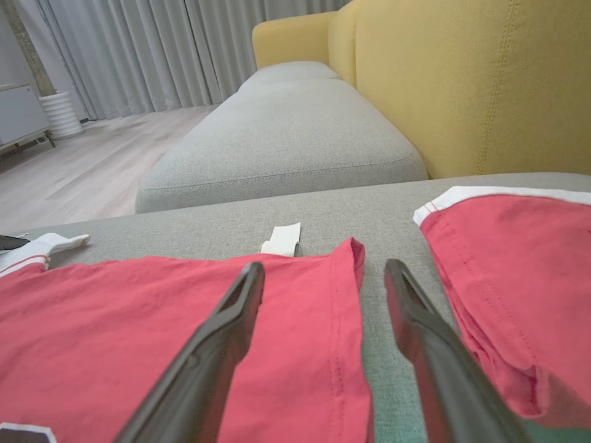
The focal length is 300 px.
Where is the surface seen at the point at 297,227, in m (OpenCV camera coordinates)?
(0.002, 0.006, 0.277)

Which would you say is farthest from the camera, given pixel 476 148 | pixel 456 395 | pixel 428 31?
pixel 428 31

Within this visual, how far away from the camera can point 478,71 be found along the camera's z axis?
439 mm

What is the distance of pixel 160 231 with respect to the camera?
1.037 feet

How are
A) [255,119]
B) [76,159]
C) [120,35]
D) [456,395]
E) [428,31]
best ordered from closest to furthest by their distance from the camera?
[456,395], [428,31], [255,119], [76,159], [120,35]

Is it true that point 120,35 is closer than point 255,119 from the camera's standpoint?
No

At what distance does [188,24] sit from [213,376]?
12.515 ft

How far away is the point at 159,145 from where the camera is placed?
221.0 cm

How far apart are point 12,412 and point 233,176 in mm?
445

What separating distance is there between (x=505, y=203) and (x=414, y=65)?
599 millimetres

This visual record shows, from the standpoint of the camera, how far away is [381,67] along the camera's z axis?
0.948 metres

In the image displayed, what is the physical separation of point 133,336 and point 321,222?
17.3 centimetres

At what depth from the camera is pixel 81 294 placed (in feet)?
0.712

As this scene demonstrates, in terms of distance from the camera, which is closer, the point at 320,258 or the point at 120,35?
the point at 320,258

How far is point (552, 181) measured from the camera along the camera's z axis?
345 mm

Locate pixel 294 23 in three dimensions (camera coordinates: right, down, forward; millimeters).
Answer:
(-2, -1559, 2496)

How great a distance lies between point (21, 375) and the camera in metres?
0.164

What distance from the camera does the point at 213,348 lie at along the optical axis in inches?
2.92

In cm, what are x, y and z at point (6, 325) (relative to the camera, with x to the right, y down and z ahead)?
(-19.0, 6.8, 20.1)

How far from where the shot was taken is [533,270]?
0.143 meters

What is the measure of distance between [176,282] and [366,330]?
0.129 metres

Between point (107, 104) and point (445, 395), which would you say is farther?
point (107, 104)

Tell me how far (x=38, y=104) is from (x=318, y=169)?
2986 millimetres
